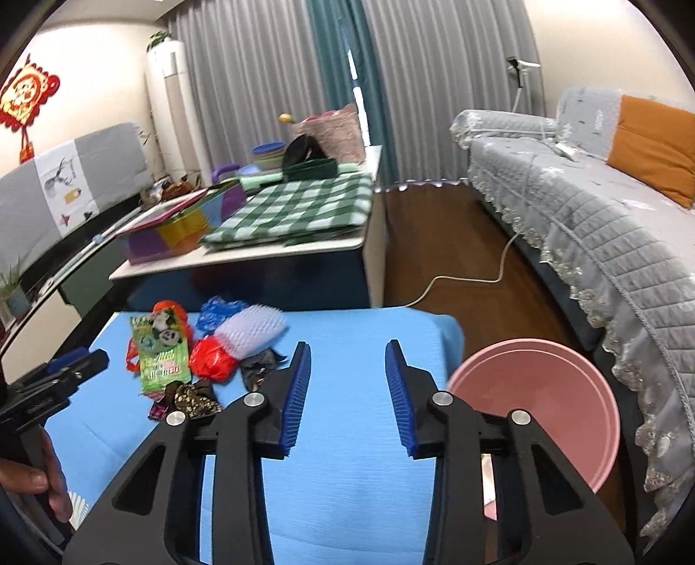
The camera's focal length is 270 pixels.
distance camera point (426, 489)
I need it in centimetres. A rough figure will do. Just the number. 17
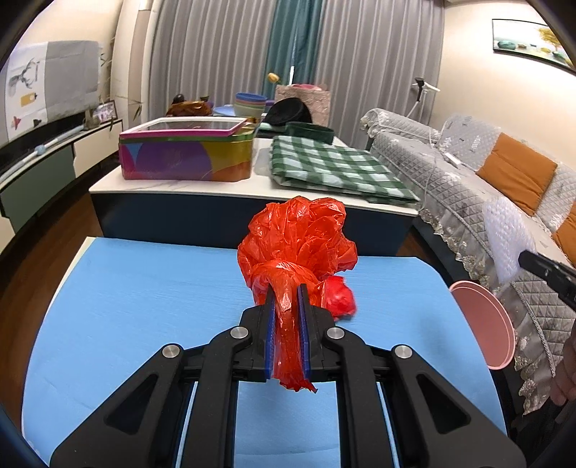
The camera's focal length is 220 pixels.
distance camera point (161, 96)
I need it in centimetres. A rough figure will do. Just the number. 156
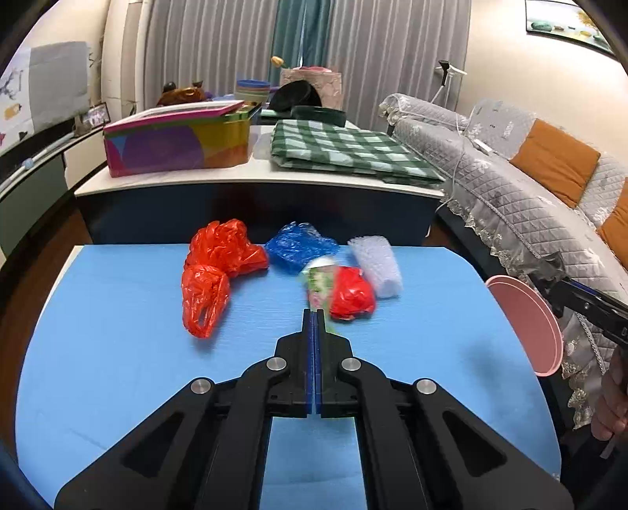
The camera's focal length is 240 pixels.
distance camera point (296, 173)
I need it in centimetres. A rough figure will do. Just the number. 30
